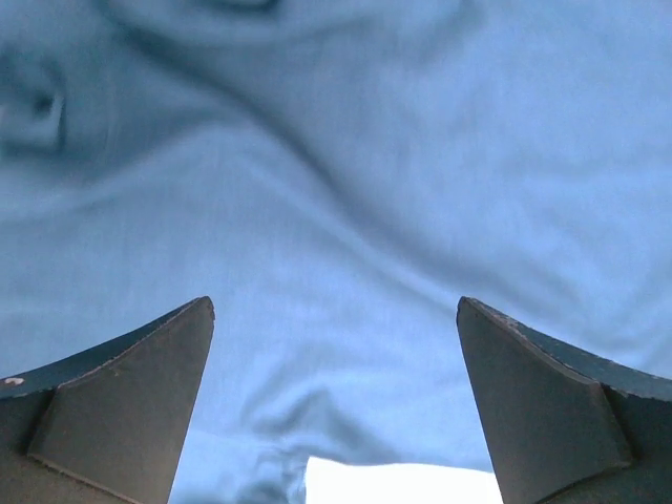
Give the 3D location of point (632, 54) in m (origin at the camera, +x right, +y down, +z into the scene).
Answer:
(0.146, -0.102, 0.197)

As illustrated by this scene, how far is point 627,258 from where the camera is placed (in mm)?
252

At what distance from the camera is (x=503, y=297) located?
255mm

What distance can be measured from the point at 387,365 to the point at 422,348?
0.025m

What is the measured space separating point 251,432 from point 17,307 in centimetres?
15.8

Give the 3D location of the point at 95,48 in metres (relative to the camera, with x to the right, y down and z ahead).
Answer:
(-0.100, -0.089, 0.168)

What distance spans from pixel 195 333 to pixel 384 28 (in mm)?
150

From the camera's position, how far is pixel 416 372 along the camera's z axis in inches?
10.76

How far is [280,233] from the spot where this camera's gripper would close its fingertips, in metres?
0.079

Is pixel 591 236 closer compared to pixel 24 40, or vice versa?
pixel 24 40

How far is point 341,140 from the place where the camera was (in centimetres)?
19.9

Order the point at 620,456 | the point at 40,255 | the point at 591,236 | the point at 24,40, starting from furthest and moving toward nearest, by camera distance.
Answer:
1. the point at 591,236
2. the point at 40,255
3. the point at 24,40
4. the point at 620,456

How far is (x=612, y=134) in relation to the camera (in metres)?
0.215

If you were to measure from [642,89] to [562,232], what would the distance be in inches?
3.23

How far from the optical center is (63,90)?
0.174 metres

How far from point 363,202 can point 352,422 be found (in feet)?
0.528

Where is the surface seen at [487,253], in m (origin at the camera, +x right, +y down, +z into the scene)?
(0.089, -0.005, 0.239)

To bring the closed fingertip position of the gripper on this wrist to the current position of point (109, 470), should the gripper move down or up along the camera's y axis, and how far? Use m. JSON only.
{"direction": "down", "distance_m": 0.025}

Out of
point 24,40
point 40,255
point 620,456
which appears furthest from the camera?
point 40,255

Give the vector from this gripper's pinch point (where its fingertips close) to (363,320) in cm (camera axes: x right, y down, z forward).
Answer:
(1.9, 1.8, 10.0)

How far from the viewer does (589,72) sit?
19.8cm

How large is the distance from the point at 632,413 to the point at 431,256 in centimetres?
17.7

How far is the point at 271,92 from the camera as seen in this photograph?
185mm

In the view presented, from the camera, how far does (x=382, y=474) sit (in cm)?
32.1

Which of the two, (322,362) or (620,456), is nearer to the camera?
(620,456)

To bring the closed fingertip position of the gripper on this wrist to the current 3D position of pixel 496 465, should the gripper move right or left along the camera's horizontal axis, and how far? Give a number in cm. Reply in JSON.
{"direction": "right", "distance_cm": 4.7}

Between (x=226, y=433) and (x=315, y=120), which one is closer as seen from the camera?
(x=315, y=120)
